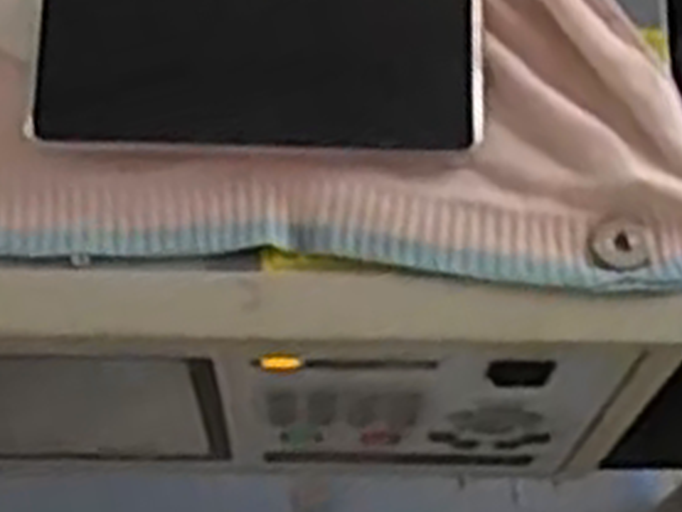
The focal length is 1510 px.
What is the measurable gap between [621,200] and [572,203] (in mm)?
17

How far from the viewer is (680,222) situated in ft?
1.738

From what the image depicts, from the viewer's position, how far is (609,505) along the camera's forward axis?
4.018ft

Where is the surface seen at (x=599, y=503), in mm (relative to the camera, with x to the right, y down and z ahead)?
(209, 200, 1226)

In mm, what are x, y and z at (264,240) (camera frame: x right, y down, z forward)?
(-27, -6, 528)

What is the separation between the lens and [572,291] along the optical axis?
20.79 inches

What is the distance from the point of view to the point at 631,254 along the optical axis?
533 millimetres

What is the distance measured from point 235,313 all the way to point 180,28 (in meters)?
0.105

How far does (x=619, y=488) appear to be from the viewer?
1.223m

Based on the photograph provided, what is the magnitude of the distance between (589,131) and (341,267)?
0.100m

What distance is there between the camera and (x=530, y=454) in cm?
66.8

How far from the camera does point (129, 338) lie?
52.1 centimetres

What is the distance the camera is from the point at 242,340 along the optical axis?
532mm

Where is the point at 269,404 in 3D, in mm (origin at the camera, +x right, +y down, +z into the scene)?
(-29, 60, 603)

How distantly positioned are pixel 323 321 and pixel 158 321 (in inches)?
2.26

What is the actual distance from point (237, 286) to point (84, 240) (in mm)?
56

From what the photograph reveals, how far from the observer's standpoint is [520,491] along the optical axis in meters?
1.221
